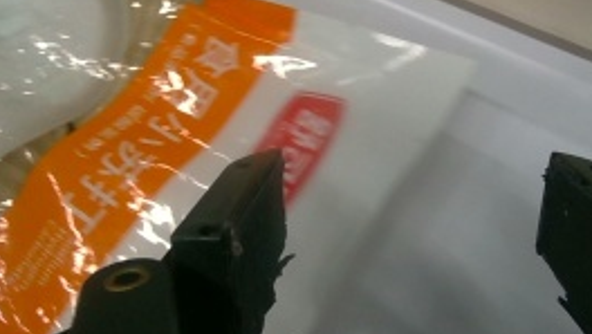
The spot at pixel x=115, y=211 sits 150 mm from the camera.
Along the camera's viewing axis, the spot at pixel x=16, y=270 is 150 mm out.
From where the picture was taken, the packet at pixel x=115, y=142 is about 161 mm away.
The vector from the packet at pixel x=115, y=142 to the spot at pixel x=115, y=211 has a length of 24 mm.
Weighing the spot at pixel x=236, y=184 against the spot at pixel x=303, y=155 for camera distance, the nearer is the spot at pixel x=236, y=184.
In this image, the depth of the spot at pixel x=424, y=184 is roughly 148 mm.
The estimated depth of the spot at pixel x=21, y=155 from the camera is 168 mm.
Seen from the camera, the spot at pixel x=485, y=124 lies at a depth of 153 mm.
